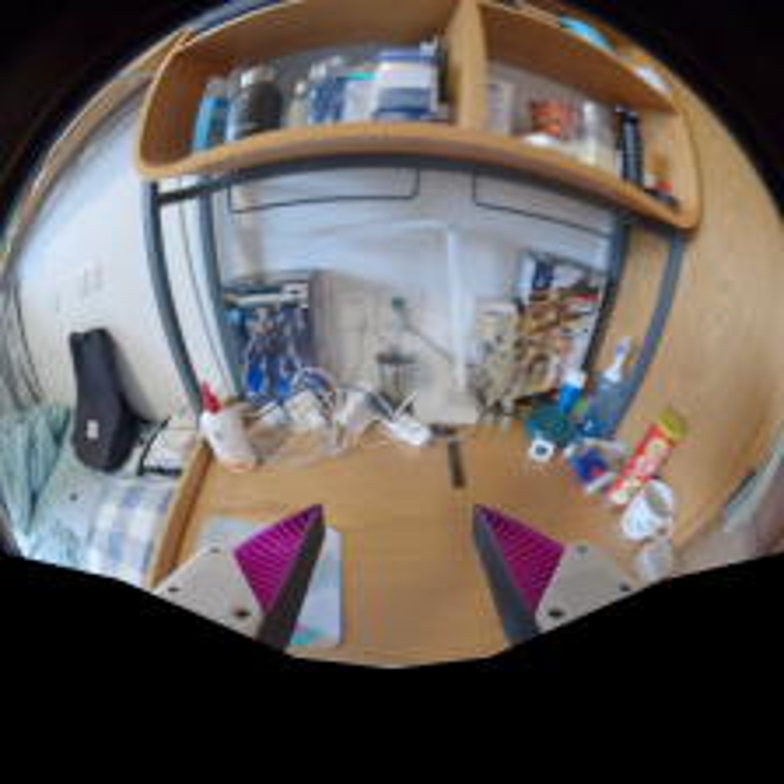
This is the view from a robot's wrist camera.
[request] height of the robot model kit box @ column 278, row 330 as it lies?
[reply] Approximately 12.0 in.
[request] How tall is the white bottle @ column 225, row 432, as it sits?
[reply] Approximately 7.2 in.
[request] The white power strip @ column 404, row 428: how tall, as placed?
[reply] Approximately 2.1 in.
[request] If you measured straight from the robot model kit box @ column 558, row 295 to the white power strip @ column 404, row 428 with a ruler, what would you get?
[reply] Approximately 16.2 in.
